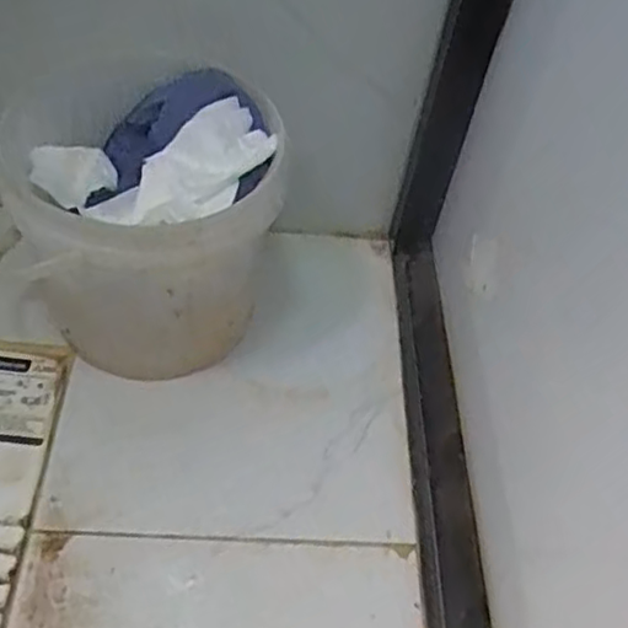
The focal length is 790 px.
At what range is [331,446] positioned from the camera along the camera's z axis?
2.428 ft

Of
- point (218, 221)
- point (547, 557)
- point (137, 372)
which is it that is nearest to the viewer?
point (218, 221)

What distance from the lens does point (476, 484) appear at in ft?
2.354

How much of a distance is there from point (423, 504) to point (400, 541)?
43 mm

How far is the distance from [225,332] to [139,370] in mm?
95

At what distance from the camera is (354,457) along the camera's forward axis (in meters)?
0.736

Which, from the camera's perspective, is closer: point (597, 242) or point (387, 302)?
point (597, 242)

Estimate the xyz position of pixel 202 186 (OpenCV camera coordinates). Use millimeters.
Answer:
(-90, -103, 638)

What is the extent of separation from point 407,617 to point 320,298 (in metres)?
0.370

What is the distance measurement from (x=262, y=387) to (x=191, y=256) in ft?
0.627

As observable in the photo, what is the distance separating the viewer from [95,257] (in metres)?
0.624

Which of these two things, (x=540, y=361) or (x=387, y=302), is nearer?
(x=540, y=361)

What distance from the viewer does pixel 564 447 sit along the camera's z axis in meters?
0.706

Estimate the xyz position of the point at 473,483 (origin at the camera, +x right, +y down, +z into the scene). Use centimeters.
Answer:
(14.5, 15.4, 71.8)

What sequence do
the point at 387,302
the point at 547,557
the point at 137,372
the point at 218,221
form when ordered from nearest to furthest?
the point at 218,221 → the point at 547,557 → the point at 137,372 → the point at 387,302

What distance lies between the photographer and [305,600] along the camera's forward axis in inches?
25.04

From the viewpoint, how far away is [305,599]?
25.10 inches

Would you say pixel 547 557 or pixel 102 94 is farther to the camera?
pixel 102 94

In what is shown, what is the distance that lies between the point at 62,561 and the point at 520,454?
406 mm

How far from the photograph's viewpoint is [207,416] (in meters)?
0.742

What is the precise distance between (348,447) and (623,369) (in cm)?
25.9

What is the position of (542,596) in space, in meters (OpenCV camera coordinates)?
(0.194, 0.240, 0.673)

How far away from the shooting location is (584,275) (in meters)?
0.727
